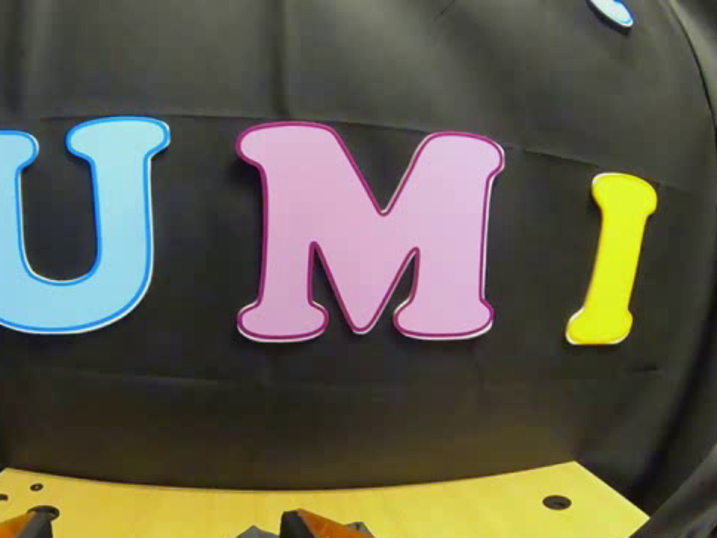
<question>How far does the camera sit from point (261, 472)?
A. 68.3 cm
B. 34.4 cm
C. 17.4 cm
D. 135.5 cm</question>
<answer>A.</answer>
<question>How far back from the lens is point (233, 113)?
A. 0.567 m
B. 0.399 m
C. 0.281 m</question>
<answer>A.</answer>
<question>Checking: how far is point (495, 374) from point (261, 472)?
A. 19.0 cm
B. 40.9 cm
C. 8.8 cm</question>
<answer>B.</answer>
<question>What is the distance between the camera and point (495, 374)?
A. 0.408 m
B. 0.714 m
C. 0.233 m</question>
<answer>B.</answer>
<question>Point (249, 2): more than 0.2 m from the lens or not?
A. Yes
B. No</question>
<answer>A.</answer>
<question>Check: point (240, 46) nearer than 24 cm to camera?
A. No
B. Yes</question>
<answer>A.</answer>
